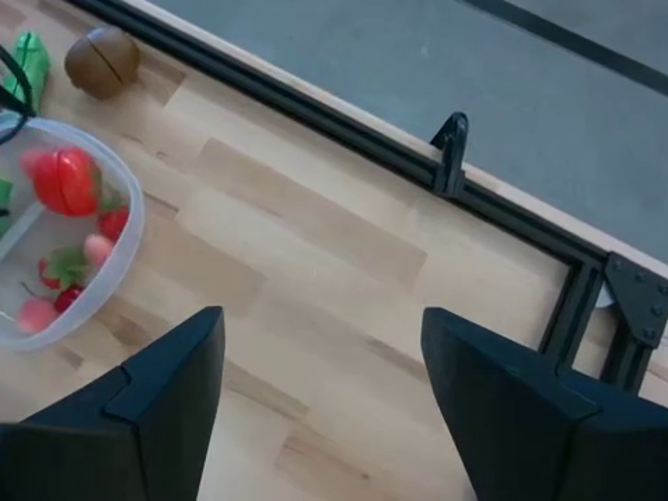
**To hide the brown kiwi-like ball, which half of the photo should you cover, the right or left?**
left

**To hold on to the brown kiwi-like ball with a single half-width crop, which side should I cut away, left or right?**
right

